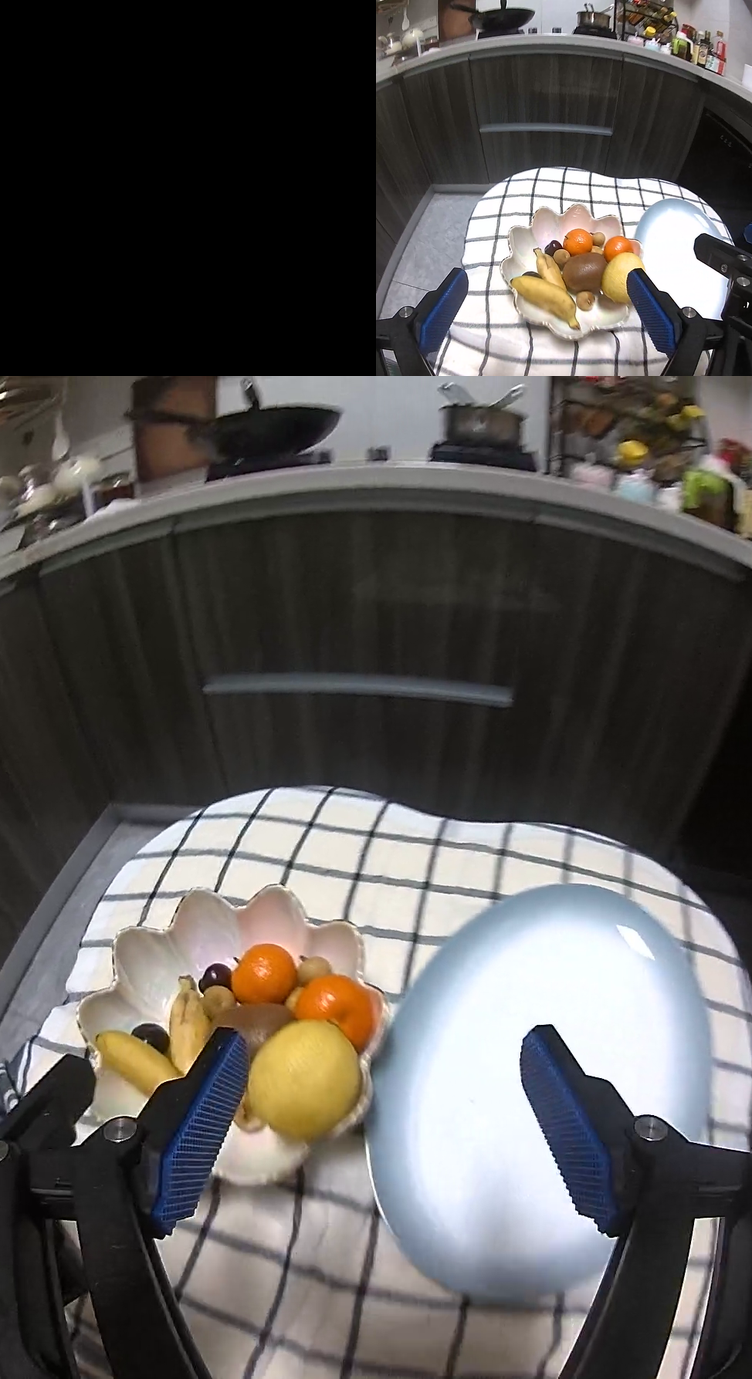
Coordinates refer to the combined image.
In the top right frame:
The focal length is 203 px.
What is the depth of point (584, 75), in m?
0.63
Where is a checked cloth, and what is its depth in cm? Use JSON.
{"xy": [533, 368], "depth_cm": 20.5}
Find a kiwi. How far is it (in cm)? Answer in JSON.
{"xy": [584, 270], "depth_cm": 25.2}
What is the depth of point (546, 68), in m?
0.62
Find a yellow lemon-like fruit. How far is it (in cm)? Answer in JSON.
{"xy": [619, 275], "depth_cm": 21.5}
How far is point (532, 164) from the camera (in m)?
0.96
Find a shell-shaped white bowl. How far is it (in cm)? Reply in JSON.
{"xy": [524, 243], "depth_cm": 29.9}
